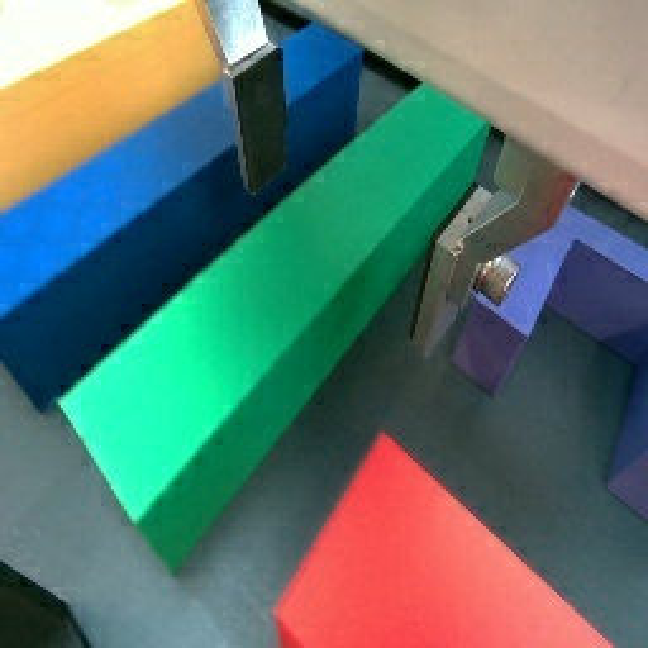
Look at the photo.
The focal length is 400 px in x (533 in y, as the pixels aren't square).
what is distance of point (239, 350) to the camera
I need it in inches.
4.6 in.

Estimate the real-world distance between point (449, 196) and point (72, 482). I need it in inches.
7.1 in.

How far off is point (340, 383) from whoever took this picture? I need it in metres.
0.157 m.

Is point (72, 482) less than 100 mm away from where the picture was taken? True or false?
False.

